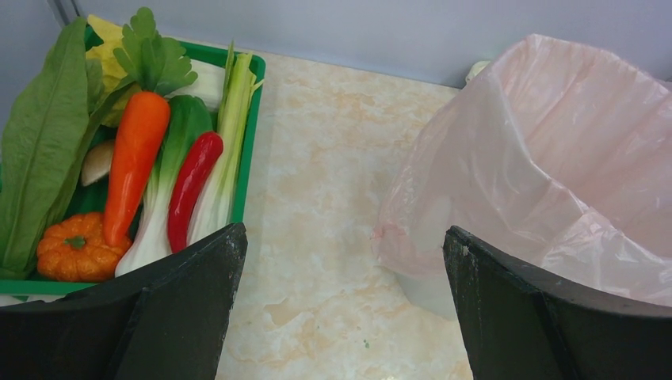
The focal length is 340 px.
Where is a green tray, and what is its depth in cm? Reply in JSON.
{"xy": [89, 197], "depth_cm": 39.2}
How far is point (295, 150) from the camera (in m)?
0.522
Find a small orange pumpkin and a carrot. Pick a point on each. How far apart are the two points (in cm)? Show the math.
Small orange pumpkin: pixel (78, 259), depth: about 32.1 cm
Carrot: pixel (146, 118), depth: about 36.8 cm
Difference in the image plane: about 14.9 cm
Depth difference = 36.8 - 32.1 = 4.7 cm
Distance = sqrt(difference in the image plane^2 + depth difference^2) = sqrt(14.9^2 + 4.7^2) = 15.6 cm
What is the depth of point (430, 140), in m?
0.301
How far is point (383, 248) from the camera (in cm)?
32.6
